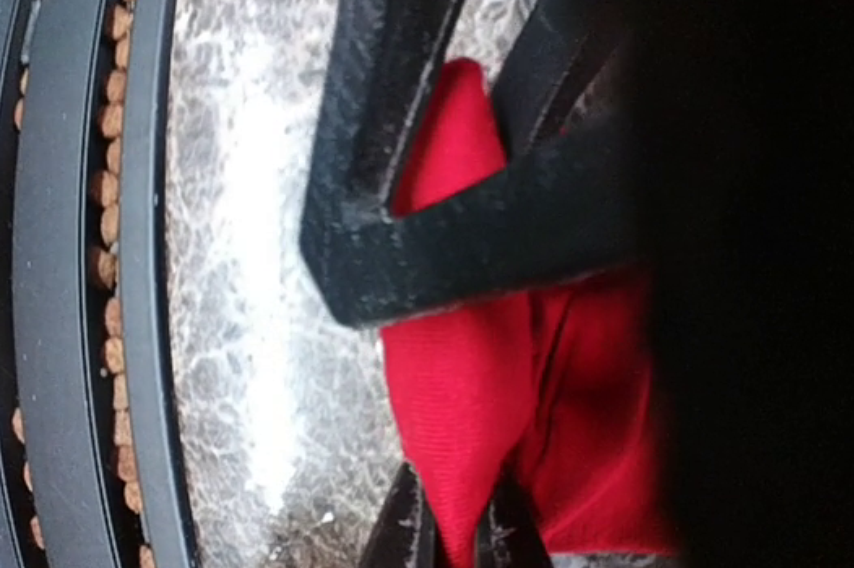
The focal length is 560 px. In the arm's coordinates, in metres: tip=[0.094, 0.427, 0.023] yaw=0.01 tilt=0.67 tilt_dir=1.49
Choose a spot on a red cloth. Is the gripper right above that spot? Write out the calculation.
Red cloth: pixel (528, 382)
Going straight down, the gripper lands at: (439, 439)
Gap right in the picture: about 0.012 m
Gap up in the picture: about 0.013 m
Picture right, in the arm's axes = (cos(yaw), sin(yaw)) = (cos(0.01), sin(0.01)) = (1.000, 0.010)
Picture up, in the arm's axes = (-sin(yaw), cos(yaw)) = (-0.010, 1.000)
Move = gap right * picture right + gap up * picture up = 0.012 * (1.000, 0.010) + 0.013 * (-0.010, 1.000) = (0.012, 0.013) m
Target = tip + move = (0.094, 0.427) + (0.012, 0.013) = (0.106, 0.440) m
Distance to move = sqrt(0.012^2 + 0.013^2) = 0.018 m
Lined up (within 0.02 m)? 0.018 < 0.02, so yes
